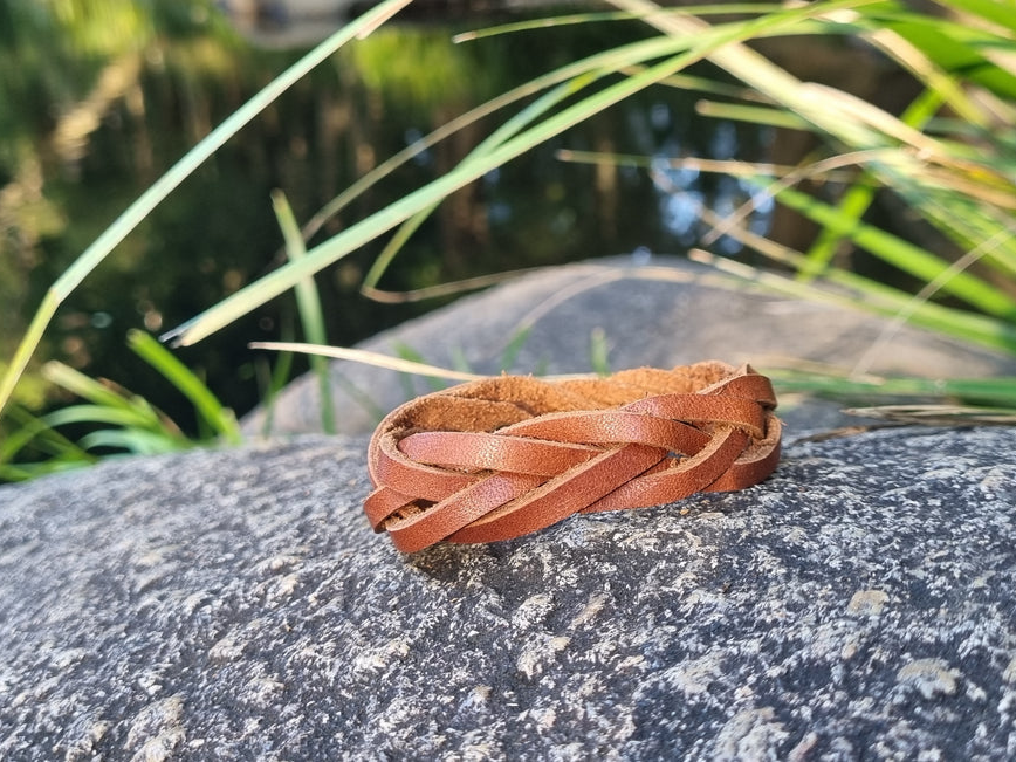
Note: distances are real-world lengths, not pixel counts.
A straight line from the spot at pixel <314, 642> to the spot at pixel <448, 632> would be 2.3 cm long.
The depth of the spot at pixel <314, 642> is 20.1 cm.
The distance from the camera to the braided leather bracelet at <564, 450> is 20.3 cm.
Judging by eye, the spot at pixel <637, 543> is 20.4 cm from the camera.
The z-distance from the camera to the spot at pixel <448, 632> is 19.7 cm.
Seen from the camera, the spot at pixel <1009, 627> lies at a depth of 17.7 cm.
